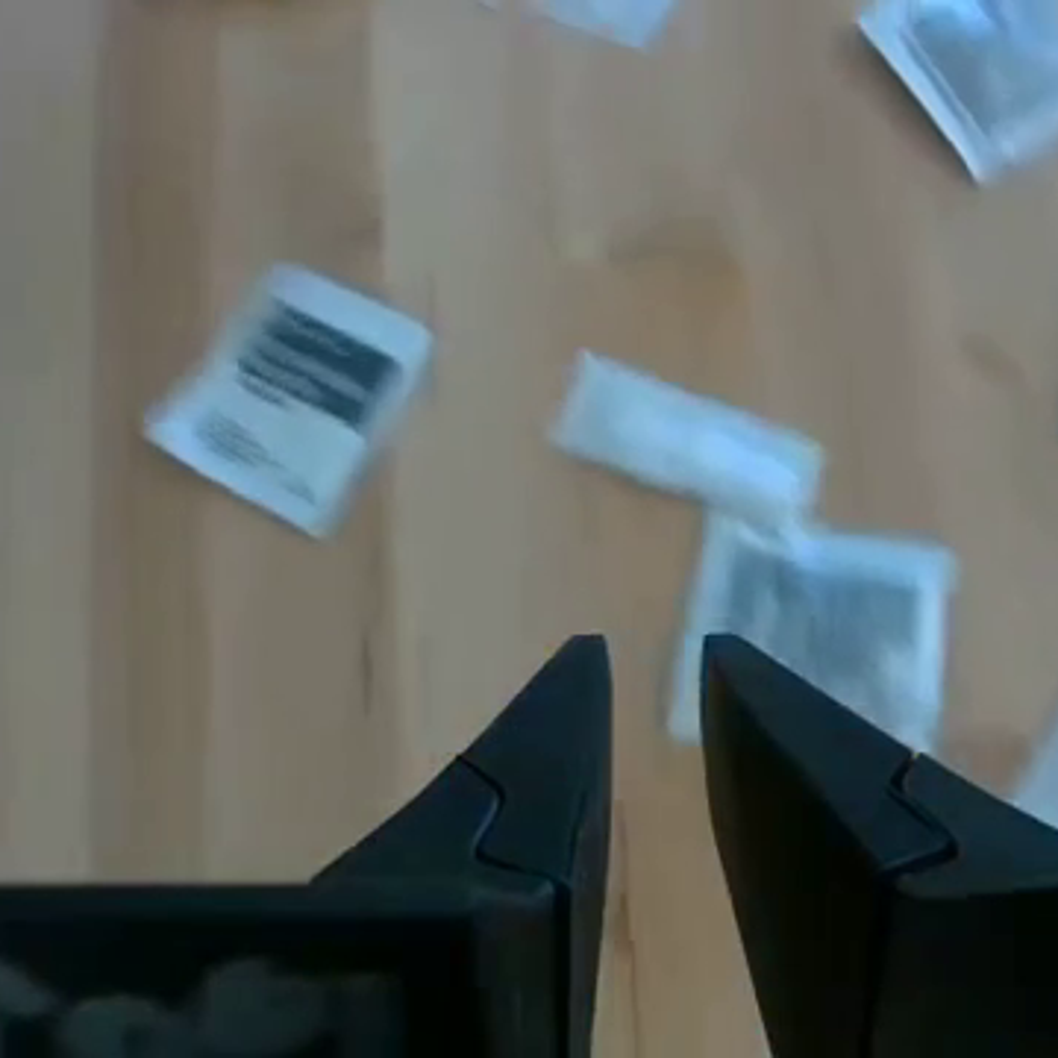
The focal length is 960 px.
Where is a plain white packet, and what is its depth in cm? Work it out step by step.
Position in the image: (830, 598)
Edge pixels: (687, 625), (943, 661)
Size in the image = √((943 - 687)² + (661 - 625)²) = 259 px
Physical size ≈ 5.6 cm
Depth = focal length × physical size / size in the image = 960 × 5.6 / 259 = 20.8 cm
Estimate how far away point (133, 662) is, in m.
0.216
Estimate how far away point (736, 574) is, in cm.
21.4
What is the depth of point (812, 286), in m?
0.235
